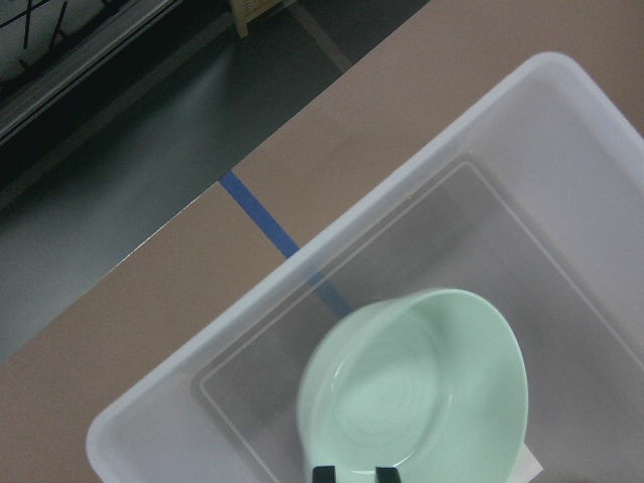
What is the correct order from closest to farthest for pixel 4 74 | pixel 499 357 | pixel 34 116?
pixel 499 357 → pixel 4 74 → pixel 34 116

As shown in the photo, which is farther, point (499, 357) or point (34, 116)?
point (34, 116)

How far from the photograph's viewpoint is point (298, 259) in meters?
0.176

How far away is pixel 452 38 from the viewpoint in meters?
0.294

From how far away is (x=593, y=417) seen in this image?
10.83 inches

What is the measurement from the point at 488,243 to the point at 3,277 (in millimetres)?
1167

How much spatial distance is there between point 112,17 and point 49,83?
0.203 metres

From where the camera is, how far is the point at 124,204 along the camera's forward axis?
111.2 centimetres

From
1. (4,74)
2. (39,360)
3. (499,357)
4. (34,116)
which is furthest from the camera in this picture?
(34,116)

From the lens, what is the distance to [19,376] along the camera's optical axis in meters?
0.266

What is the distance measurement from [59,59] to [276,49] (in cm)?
49.2

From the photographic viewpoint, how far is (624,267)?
0.805ft

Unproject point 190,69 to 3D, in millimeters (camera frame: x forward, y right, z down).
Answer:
(1149, -323, -428)

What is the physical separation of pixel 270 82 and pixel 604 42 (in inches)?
37.40

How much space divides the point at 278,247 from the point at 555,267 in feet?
0.550

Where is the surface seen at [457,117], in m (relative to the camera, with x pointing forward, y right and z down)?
(0.290, 0.083, -0.079)

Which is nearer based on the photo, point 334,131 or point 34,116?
point 334,131

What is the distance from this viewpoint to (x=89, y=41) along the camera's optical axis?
3.429 ft

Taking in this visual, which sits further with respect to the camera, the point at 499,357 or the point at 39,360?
the point at 39,360

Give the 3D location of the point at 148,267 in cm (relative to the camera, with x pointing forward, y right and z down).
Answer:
(27.4, -10.2, 1.3)

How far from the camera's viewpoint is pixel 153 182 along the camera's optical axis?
1.120 metres

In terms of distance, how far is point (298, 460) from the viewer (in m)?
0.266

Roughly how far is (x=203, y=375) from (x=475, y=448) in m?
0.152
